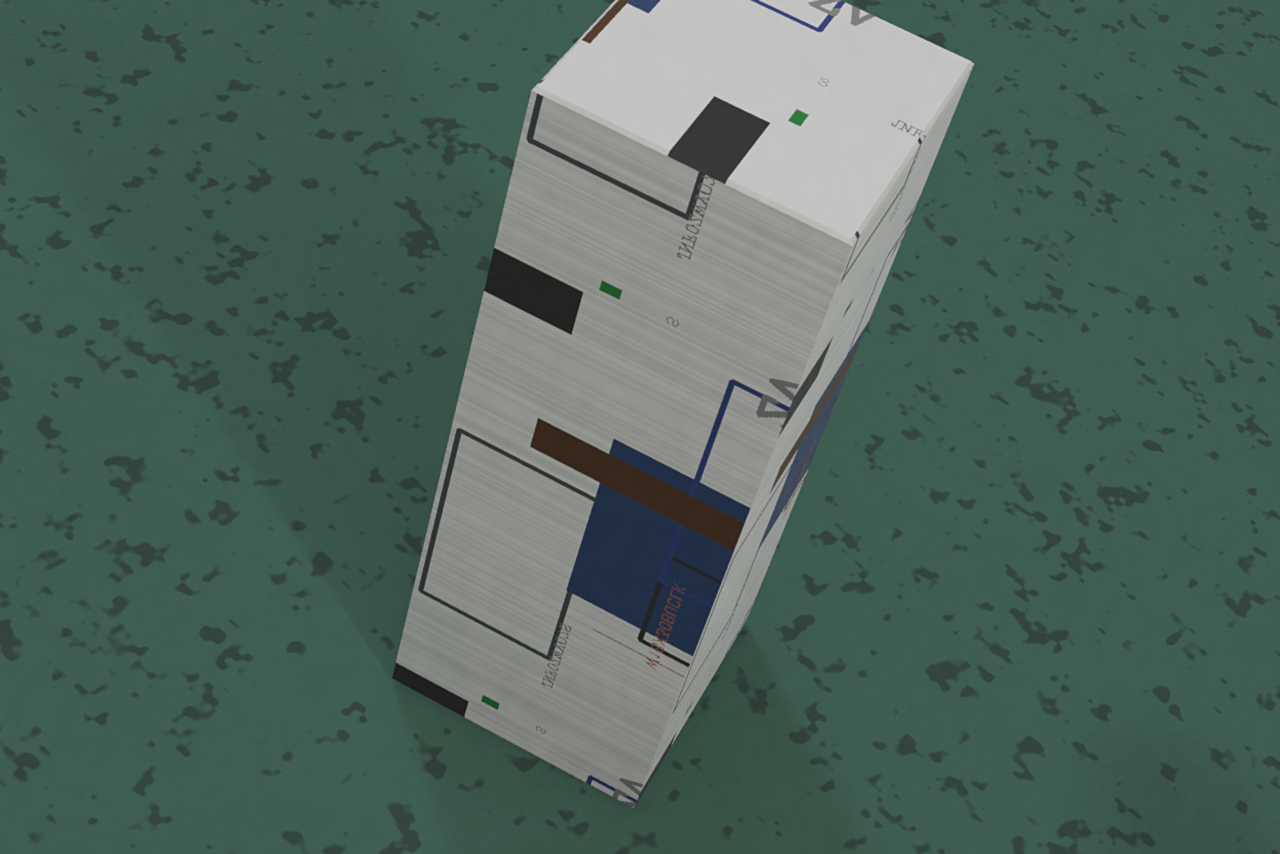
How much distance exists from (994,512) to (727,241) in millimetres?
241

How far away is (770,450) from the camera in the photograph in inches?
18.17

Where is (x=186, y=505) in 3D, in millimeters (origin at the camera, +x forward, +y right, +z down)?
(588, -117, 20)

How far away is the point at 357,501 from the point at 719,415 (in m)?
0.168

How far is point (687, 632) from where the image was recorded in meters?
0.506

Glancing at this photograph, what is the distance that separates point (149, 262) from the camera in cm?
64.5

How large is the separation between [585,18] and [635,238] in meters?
0.341

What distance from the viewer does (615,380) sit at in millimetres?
468

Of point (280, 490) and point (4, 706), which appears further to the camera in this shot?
point (280, 490)

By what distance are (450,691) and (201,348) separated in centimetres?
13.3

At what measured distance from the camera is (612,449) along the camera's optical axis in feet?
1.578

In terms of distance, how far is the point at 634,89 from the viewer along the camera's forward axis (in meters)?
0.438

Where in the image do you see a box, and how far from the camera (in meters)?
(661, 360), 0.460 meters

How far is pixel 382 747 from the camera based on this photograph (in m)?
0.550

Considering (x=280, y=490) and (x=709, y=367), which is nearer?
(x=709, y=367)

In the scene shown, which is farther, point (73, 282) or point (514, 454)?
point (73, 282)

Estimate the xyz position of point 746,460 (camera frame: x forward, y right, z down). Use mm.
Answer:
(466, 22, 7)

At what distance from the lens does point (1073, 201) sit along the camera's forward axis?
759 mm
